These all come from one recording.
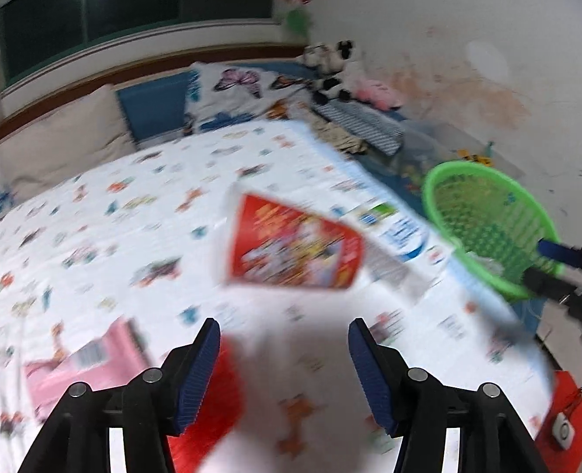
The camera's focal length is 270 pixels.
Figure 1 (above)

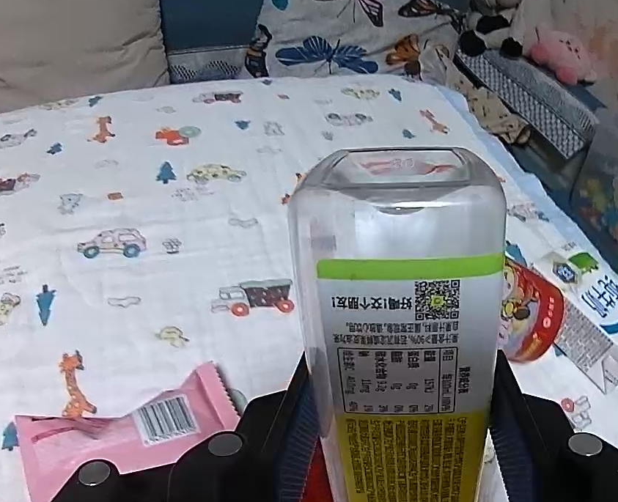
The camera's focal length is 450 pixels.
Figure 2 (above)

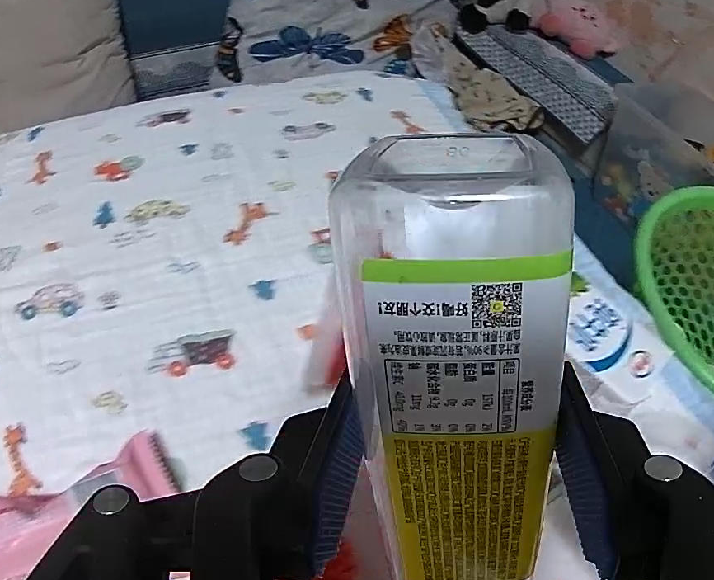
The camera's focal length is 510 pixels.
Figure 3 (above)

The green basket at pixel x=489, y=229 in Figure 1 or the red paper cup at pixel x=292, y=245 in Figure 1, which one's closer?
I'd say the red paper cup.
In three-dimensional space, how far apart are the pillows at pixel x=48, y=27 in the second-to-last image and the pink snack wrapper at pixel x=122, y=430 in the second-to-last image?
~100.0 cm
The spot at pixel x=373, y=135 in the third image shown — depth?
Estimated at 48.7 cm.
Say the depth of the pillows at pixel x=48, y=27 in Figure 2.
81.5 cm from the camera.
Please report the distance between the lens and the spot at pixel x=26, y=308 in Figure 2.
Somewhere near 27.0 cm.
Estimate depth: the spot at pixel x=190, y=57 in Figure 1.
Its depth is about 113.3 cm.
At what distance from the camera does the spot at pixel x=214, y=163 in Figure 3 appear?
42.8 cm.
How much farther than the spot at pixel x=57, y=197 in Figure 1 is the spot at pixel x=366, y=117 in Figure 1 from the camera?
It's 73.5 cm farther away.
